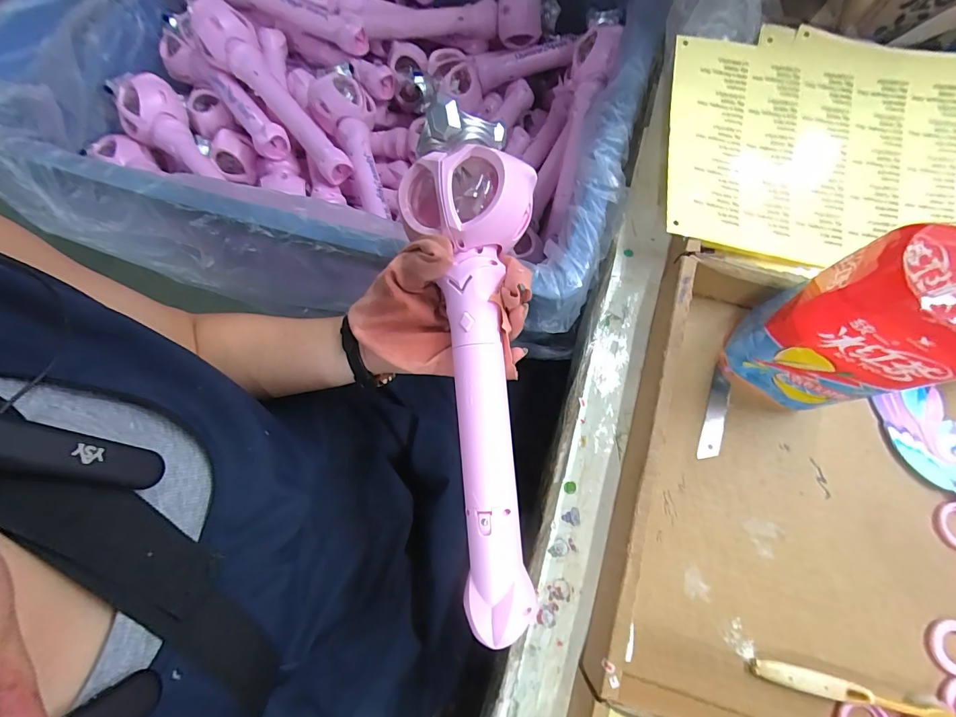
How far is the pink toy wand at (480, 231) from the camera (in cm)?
28.8
